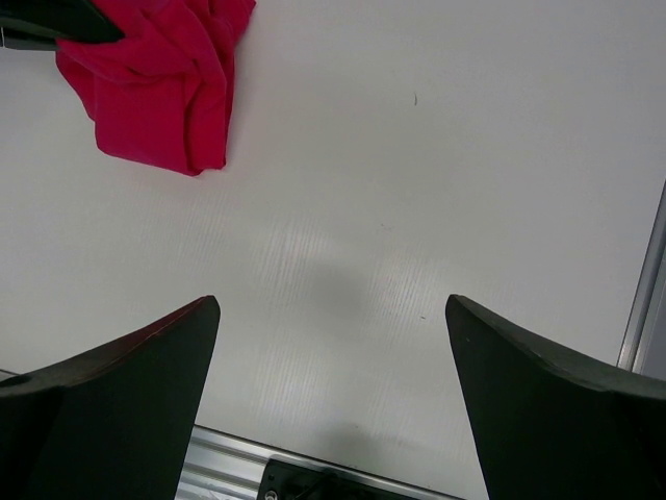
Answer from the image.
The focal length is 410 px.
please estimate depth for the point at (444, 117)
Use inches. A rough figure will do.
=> ~18 inches.
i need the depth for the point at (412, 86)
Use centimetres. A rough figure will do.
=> ~46 centimetres.
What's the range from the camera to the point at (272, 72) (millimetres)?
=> ~459 millimetres.
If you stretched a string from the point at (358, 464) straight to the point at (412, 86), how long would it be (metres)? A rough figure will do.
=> ~0.43 metres.
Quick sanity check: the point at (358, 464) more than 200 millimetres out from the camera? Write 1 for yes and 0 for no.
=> 1
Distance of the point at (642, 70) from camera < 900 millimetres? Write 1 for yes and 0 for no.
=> 1
